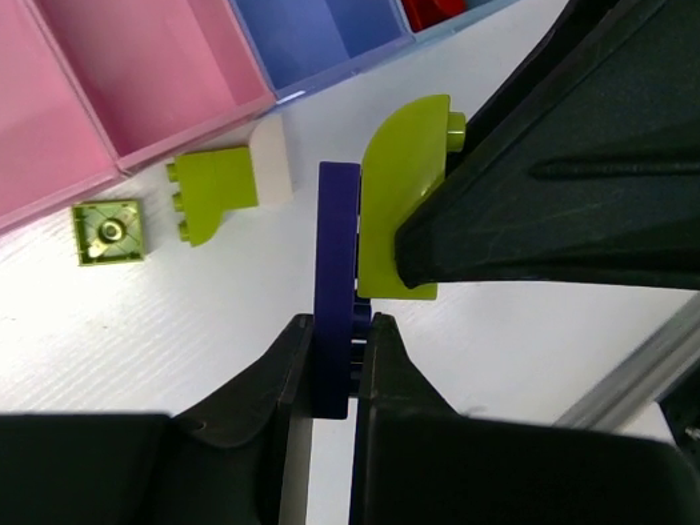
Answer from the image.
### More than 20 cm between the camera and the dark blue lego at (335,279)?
No

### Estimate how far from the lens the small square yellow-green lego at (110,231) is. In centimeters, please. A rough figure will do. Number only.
27

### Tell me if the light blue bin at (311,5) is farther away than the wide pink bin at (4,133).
Yes

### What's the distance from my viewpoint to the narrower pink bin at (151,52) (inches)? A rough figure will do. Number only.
11

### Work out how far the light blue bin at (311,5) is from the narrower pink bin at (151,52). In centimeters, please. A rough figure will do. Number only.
9

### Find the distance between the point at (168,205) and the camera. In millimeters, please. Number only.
293

